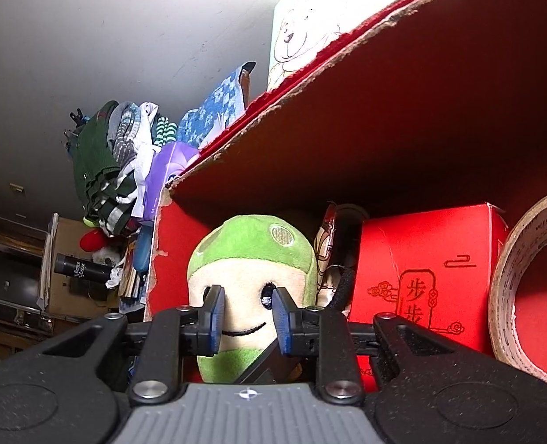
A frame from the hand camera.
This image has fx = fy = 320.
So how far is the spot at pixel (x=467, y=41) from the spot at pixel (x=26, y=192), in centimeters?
About 182.6 centimeters apart.
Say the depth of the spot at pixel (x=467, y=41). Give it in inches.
3.6 inches from the camera.
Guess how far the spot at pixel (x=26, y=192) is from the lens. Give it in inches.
Somewhere near 52.5 inches.
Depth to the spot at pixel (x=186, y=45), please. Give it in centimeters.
Approximately 59.3 centimeters.
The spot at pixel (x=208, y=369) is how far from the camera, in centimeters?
16.1 centimeters.
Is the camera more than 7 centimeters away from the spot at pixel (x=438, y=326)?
yes
